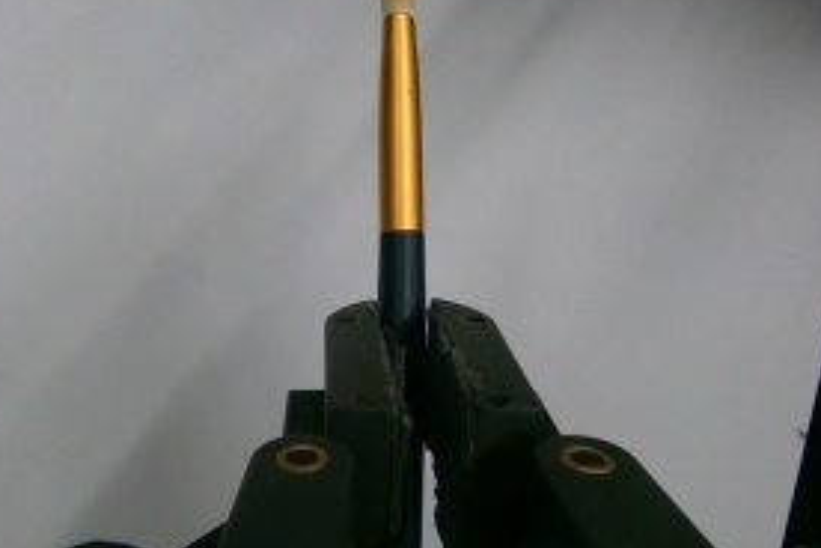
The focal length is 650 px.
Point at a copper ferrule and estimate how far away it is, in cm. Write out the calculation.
Position in the image: (397, 90)
Edges: (400, 13), (400, 230)
Apparent size = 230 - 13 = 217 px
Physical size: about 3.1 cm
Depth = focal length * physical size / apparent size = 650 * 3.1 / 217 = 9.3 cm
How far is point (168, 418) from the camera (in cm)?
17.0
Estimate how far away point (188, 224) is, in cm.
19.3
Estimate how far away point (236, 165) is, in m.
0.203
